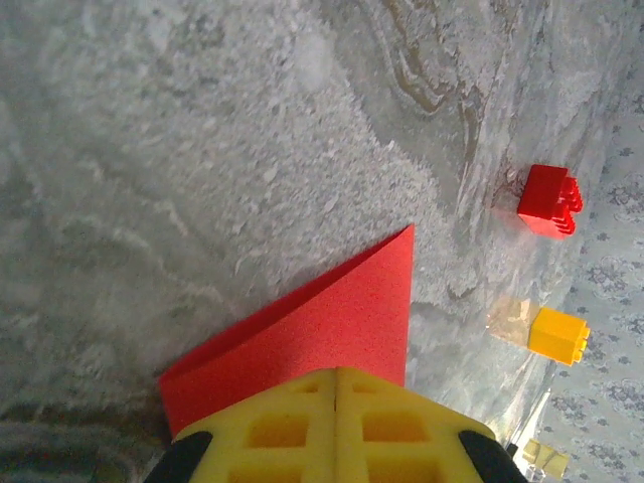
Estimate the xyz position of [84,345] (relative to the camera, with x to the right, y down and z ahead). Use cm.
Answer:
(-4.1, 1.7, 6.6)

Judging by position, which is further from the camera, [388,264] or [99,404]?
[388,264]

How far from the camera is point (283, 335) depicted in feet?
0.332

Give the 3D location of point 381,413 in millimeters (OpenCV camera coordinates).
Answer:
(10, 31, 70)

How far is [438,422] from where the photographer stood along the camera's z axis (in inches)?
2.57

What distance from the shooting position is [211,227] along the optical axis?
79mm

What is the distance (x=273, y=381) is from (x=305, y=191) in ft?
0.163

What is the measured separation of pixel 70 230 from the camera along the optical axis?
6.0cm

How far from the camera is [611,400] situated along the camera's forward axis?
587mm

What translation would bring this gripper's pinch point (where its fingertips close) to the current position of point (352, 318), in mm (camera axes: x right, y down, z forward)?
(7, -11, 31)

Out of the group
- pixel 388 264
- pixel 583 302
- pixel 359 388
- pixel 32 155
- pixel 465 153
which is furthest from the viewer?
pixel 583 302

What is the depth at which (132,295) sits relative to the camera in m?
0.070

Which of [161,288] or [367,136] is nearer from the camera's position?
[161,288]

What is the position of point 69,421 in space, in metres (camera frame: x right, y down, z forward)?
(-0.044, 0.031, 0.067)

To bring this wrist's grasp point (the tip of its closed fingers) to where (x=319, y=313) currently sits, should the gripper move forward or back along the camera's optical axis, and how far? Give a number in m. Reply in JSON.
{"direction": "forward", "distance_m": 0.017}

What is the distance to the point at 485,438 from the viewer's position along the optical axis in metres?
0.060

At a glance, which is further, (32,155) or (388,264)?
(388,264)

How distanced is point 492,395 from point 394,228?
25.3 centimetres

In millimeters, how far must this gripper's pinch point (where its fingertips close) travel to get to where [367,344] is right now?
44

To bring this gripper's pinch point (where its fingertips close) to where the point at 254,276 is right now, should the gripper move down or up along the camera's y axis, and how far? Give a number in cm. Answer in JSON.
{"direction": "up", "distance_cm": 2.7}

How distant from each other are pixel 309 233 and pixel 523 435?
0.573 metres

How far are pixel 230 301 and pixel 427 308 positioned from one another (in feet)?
0.349

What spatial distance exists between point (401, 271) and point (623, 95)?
46.0 cm

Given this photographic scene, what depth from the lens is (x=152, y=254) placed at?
0.071 meters

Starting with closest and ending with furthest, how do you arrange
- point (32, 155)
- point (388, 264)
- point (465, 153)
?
point (32, 155)
point (388, 264)
point (465, 153)

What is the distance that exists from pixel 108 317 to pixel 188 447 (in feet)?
0.086

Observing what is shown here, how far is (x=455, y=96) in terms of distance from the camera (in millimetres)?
141
